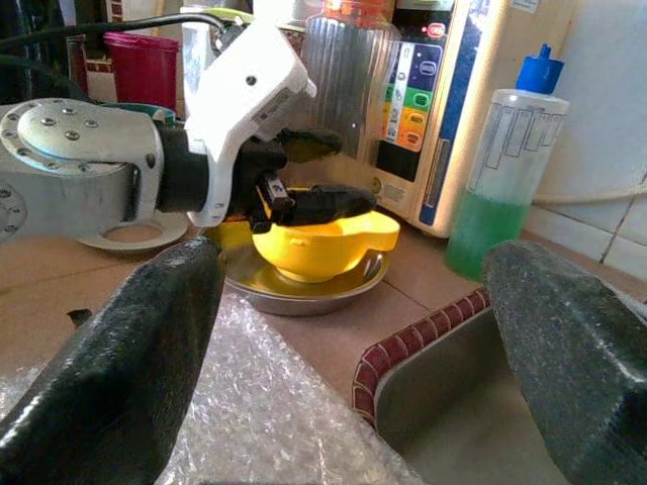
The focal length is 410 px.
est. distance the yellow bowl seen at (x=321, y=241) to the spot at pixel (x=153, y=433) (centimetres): 24.3
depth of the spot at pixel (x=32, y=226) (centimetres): 18.1
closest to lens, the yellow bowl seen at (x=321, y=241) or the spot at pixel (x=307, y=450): spot at pixel (x=307, y=450)
